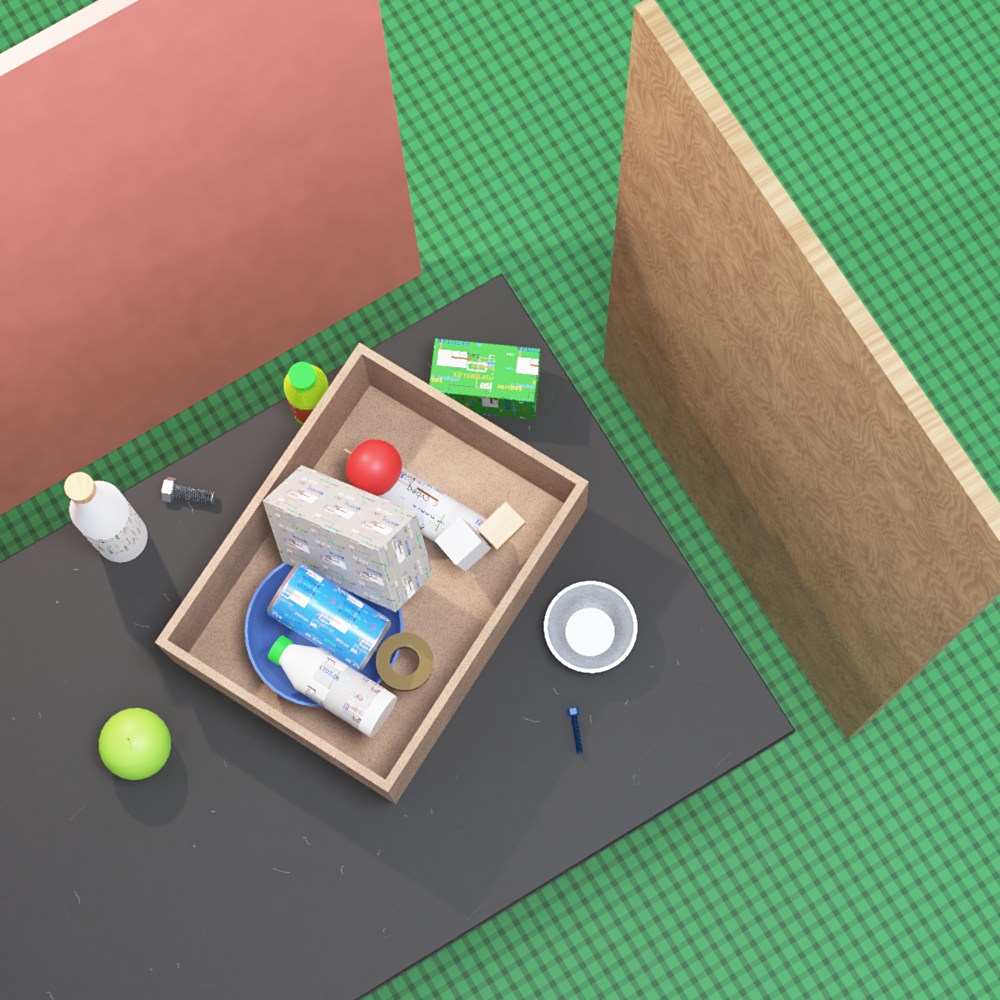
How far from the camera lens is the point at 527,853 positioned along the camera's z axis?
2.352 metres

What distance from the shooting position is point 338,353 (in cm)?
318.1

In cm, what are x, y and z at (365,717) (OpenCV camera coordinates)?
(-14.3, 23.2, 227.6)

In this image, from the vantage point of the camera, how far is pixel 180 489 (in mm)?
2441

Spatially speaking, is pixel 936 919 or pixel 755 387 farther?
pixel 936 919

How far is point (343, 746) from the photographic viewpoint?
2382 millimetres

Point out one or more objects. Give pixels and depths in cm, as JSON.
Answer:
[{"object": "box", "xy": [488, 377], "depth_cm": 241.0}]

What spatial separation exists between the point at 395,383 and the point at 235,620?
1.064 ft

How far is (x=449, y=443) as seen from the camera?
2465mm

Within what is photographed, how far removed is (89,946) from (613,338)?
45.41 inches

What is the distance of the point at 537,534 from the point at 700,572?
700 mm

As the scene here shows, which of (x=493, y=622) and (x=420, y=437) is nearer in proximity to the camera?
(x=493, y=622)

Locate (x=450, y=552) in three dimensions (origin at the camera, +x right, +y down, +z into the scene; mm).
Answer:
(-54, 58, 2346)

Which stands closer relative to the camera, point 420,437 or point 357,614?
point 357,614

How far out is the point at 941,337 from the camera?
316.8cm

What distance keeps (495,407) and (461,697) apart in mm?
335

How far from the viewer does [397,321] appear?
10.472 feet

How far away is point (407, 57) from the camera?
329.7cm
